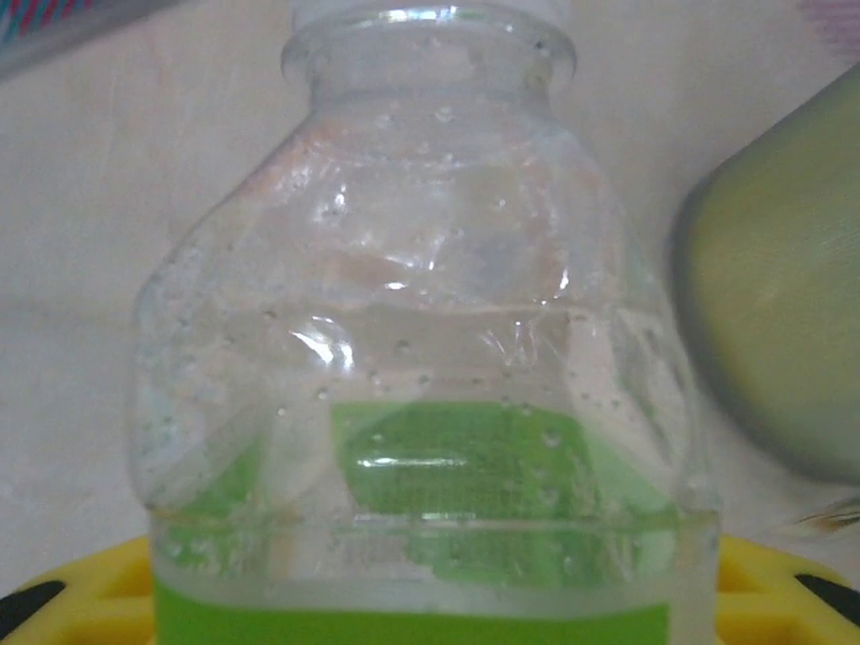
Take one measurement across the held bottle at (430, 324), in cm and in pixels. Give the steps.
Actual size ≈ 26.1 cm
Edges: (136, 324), (664, 324)
Apparent size = 664 − 136 = 528 px
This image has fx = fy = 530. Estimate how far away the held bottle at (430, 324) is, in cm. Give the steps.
Depth = focal length × actual size ÷ apparent size = 530 × 26.1 ÷ 528 = 26.2 cm
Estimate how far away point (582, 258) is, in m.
0.287
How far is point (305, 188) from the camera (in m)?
0.250
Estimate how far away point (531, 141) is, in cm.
29.8
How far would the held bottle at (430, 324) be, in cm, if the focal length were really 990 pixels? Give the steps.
Depth = focal length × actual size ÷ apparent size = 990 × 26.1 ÷ 528 = 48.9 cm
